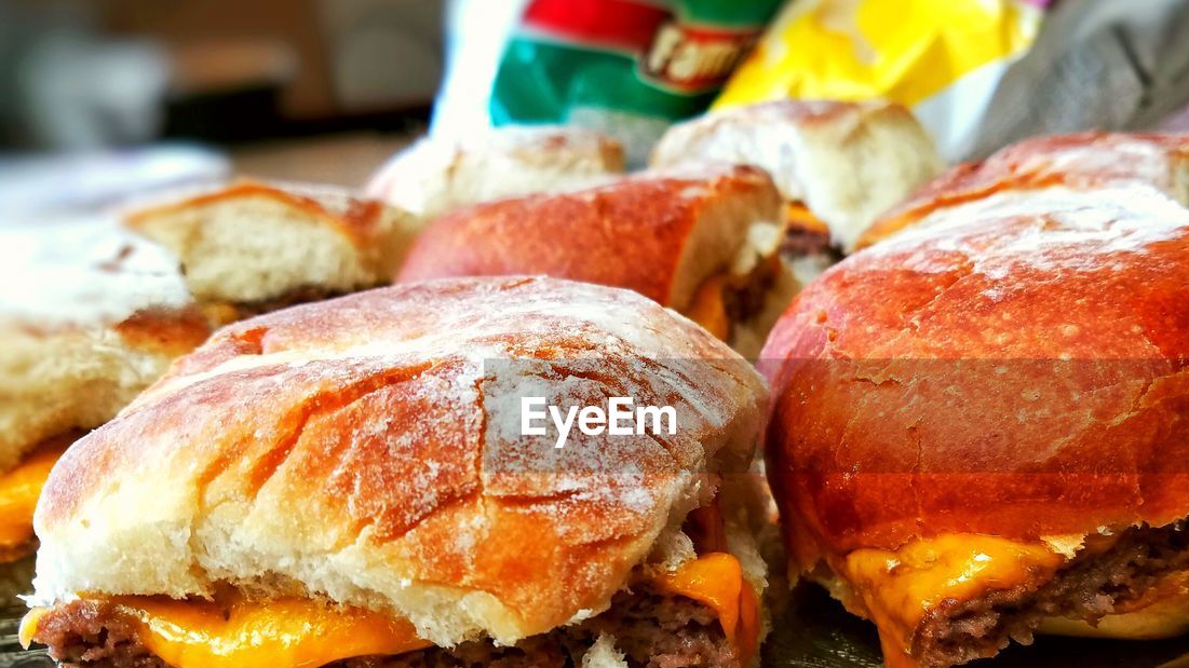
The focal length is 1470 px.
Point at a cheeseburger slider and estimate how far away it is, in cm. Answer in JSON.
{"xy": [419, 548], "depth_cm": 14.8}
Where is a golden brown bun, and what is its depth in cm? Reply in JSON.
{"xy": [405, 460], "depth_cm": 15.1}
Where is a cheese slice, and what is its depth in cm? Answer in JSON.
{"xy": [351, 630], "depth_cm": 15.4}
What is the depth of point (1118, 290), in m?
0.16
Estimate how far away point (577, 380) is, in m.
0.16
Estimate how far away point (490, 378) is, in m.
0.16
